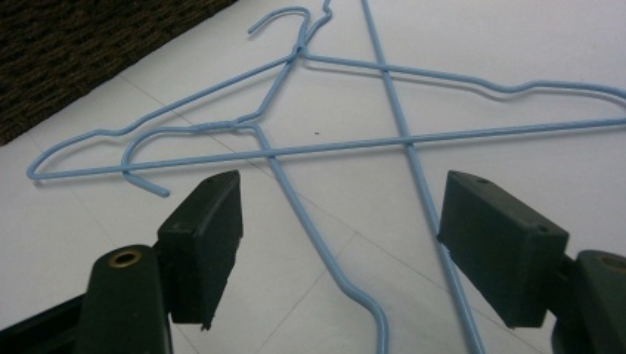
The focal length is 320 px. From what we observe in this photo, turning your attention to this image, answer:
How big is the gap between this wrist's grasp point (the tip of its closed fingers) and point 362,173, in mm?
82

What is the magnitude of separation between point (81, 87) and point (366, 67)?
10.09 inches

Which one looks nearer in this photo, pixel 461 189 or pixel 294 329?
pixel 461 189

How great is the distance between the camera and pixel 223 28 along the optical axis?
32.9cm

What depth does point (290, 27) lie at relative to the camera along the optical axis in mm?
308

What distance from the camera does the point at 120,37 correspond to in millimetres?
298

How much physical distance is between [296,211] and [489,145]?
0.393ft

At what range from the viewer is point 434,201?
6.78 inches

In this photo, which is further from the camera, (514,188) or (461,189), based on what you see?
(514,188)

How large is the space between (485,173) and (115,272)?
17.8cm

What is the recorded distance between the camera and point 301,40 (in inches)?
11.24

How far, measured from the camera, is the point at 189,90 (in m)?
0.274

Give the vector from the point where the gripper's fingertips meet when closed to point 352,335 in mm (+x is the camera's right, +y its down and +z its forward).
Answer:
(9, 63, 28)

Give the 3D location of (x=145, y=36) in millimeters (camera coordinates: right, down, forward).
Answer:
(-164, -138, 313)

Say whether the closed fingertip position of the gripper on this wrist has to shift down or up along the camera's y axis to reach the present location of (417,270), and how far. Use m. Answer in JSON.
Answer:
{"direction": "down", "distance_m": 0.038}

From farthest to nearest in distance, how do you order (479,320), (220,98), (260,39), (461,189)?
(260,39) → (220,98) → (479,320) → (461,189)

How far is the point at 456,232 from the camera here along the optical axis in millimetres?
93

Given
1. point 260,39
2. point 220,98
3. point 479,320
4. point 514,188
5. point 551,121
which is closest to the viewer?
point 479,320

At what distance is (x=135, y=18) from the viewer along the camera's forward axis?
30.1cm

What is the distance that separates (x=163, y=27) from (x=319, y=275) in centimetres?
30.0

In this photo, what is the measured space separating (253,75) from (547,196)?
0.223 meters

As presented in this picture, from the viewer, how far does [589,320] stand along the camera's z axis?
0.182 feet

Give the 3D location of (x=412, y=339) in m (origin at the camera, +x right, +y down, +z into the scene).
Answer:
(0.042, 0.069, 0.135)

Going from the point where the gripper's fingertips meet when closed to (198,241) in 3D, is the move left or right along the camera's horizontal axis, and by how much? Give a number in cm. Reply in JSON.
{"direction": "left", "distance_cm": 3.3}

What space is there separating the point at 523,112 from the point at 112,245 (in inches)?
10.38

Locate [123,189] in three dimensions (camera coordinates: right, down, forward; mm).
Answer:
(-129, 9, 218)

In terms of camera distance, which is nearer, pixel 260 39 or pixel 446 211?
pixel 446 211
